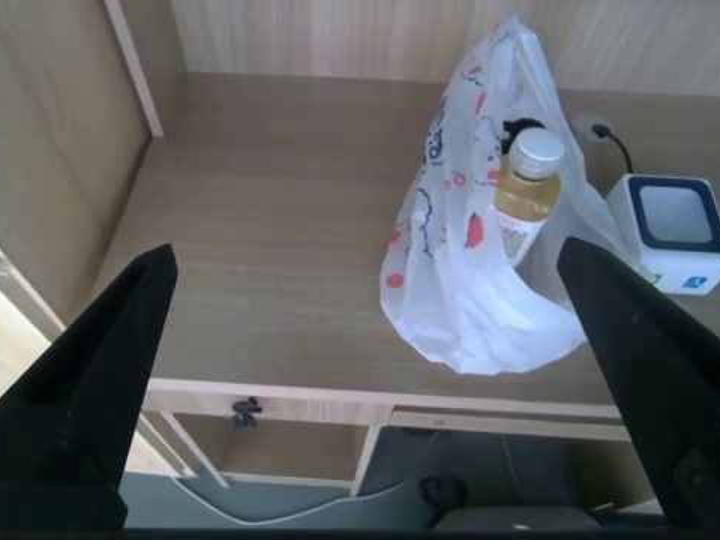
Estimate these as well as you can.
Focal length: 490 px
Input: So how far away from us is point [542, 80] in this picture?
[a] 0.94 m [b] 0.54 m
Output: [b]
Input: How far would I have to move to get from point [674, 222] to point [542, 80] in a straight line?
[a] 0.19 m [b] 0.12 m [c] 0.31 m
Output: [a]
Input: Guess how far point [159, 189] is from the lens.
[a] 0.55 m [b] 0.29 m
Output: [a]
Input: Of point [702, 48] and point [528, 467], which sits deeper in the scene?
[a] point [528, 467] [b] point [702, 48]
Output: [a]
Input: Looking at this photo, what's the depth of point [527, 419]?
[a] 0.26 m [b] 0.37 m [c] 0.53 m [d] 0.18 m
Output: [c]
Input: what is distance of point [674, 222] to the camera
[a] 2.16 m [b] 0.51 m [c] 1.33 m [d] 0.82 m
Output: [b]
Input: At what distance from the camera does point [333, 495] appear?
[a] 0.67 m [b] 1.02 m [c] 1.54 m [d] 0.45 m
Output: [b]
